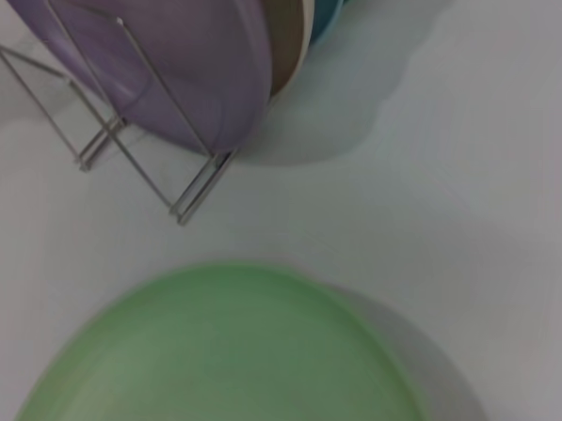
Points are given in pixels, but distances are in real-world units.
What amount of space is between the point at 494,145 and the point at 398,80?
7.0 centimetres

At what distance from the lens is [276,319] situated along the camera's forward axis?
0.254m

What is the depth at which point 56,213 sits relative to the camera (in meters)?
0.340

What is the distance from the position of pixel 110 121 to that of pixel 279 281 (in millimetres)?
175

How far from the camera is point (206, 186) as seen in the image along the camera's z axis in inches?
12.71

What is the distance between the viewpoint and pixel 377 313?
0.854 feet

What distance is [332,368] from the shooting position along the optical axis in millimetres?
243

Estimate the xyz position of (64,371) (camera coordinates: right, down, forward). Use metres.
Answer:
(-0.097, 0.072, 0.260)

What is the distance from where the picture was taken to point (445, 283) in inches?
10.25

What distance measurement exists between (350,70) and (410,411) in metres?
0.201

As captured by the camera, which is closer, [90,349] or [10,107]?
[90,349]

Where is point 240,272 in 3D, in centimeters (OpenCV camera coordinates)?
(-1.9, 2.9, 26.5)

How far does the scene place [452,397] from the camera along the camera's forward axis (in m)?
0.234

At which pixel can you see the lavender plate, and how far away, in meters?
(177, 55), 0.295 meters

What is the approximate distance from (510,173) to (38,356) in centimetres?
25.3

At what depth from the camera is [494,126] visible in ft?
0.980

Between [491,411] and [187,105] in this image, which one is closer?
[491,411]
